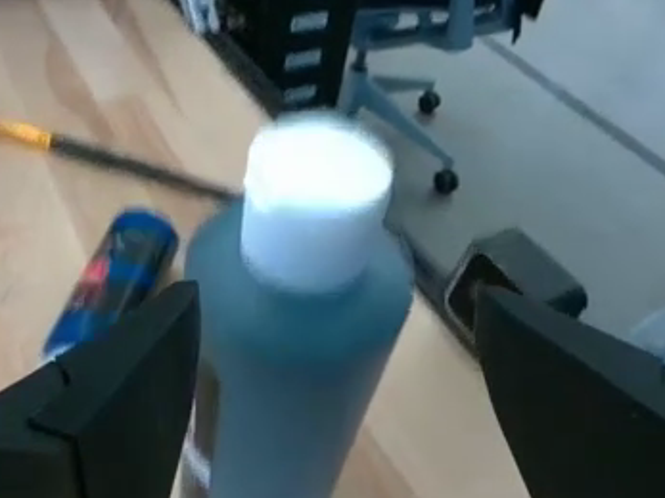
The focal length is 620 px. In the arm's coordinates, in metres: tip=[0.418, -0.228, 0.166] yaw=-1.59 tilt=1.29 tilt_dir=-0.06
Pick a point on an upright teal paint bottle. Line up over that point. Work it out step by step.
Upright teal paint bottle: at (294, 353)
Going straight down, the gripper lands at: (324, 373)
Error right in the image ≈ -0.006 m
Error up in the image ≈ 0.002 m
Image right, in the arm's axes = (cos(yaw), sin(yaw)) = (cos(-1.59), sin(-1.59)) = (-0.019, -1.000)
Image up, in the arm's axes = (-sin(yaw), cos(yaw)) = (1.000, -0.019)
Move = error right × image right + error up × image up = -0.006 × (-0.019, -1.000) + 0.002 × (1.000, -0.019) = (0.002, 0.006) m
New position = tip + move = (0.418, -0.228) + (0.002, 0.006) = (0.420, -0.222) m
Distance to move = √(0.002² + 0.006²) = 0.006 m
Lined up before the move (within 0.02 m)? 0.006 < 0.02, so yes
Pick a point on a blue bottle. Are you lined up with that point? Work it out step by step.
Blue bottle: at (110, 280)
Going straight down, the gripper lands at: (324, 373)
Error right in the image ≈ -0.068 m
Error up in the image ≈ 0.106 m
Image right, in the arm's axes = (cos(yaw), sin(yaw)) = (cos(-1.59), sin(-1.59)) = (-0.019, -1.000)
Image up, in the arm's axes = (-sin(yaw), cos(yaw)) = (1.000, -0.019)
Move = error right × image right + error up × image up = -0.068 × (-0.019, -1.000) + 0.106 × (1.000, -0.019) = (0.107, 0.066) m
New position = tip + move = (0.418, -0.228) + (0.107, 0.066) = (0.525, -0.162) m
Distance to move = √(0.107² + 0.066²) = 0.126 m
Lined up (within 0.02 m)? 0.126 ≥ 0.02, so no
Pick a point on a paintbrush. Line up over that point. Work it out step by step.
Paintbrush: at (79, 148)
Going straight down, the gripper lands at: (324, 373)
Error right in the image ≈ -0.112 m
Error up in the image ≈ 0.223 m
Image right, in the arm's axes = (cos(yaw), sin(yaw)) = (cos(-1.59), sin(-1.59)) = (-0.019, -1.000)
Image up, in the arm's axes = (-sin(yaw), cos(yaw)) = (1.000, -0.019)
Move = error right × image right + error up × image up = -0.112 × (-0.019, -1.000) + 0.223 × (1.000, -0.019) = (0.225, 0.108) m
New position = tip + move = (0.418, -0.228) + (0.225, 0.108) = (0.643, -0.120) m
Distance to move = √(0.225² + 0.108²) = 0.250 m
Lined up before the move (within 0.02 m)? 0.250 ≥ 0.02, so no
